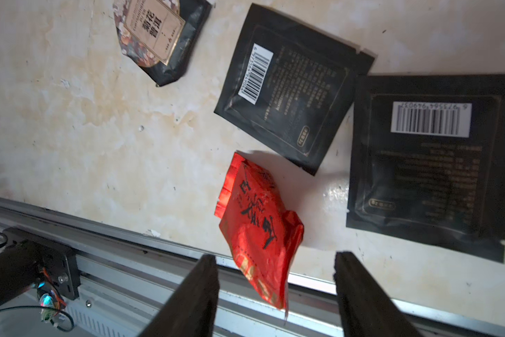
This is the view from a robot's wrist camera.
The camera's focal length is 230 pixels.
In gripper-forward terms, how far away is the red tea bag at pixel <259, 222> from the tips?

1.7 in

For this frame, decide whether the end effector is aligned with the red tea bag at pixel <259, 222> to within 0.3 in. (Y/N)

N

